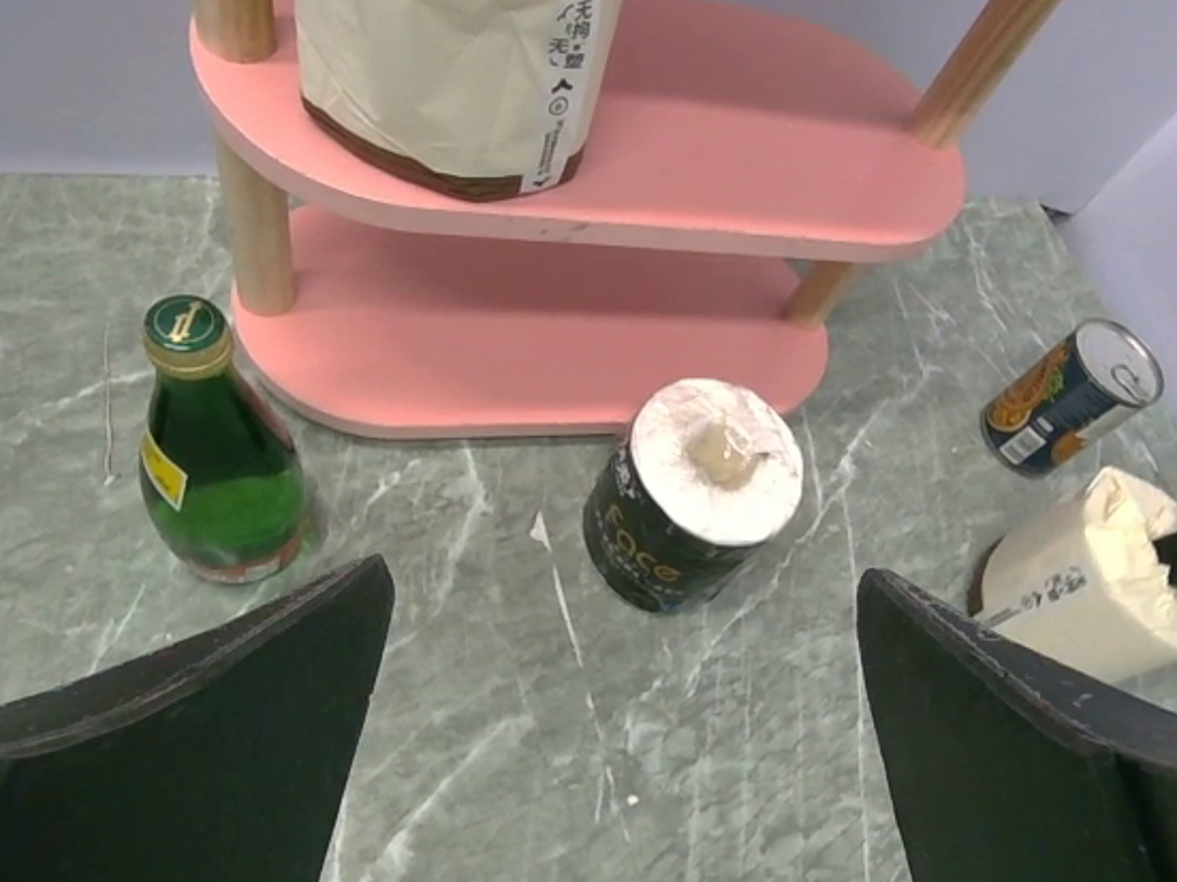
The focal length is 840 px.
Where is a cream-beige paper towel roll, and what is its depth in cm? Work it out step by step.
Position in the image: (1075, 581)
Edges: (1046, 511), (1153, 668)
Size in the image = sqrt((1153 - 1046)^2 + (668 - 511)^2) = 190 px
True size: about 11.0 cm
Distance from the camera = focal length * true size / size in the image = 840 * 11.0 / 190 = 48.6 cm
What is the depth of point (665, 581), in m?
0.464
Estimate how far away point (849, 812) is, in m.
0.481
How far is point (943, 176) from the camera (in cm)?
46.8
